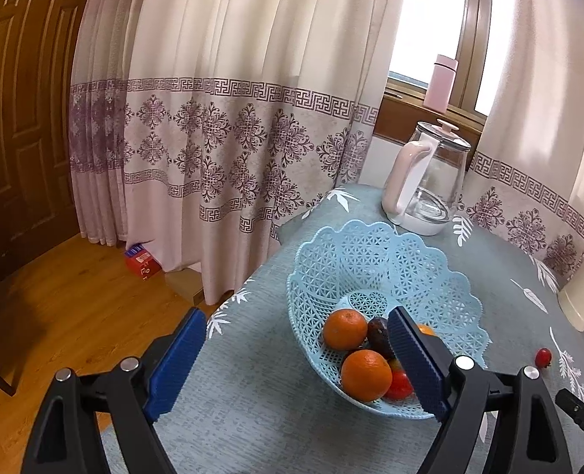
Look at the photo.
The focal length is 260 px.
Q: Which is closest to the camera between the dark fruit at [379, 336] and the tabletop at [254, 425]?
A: the tabletop
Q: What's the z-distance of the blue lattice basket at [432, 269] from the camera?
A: 28.1 cm
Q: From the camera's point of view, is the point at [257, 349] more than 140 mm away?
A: yep
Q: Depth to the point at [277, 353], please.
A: 20.9 cm
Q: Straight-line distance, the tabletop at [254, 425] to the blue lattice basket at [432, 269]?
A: 25.6 cm
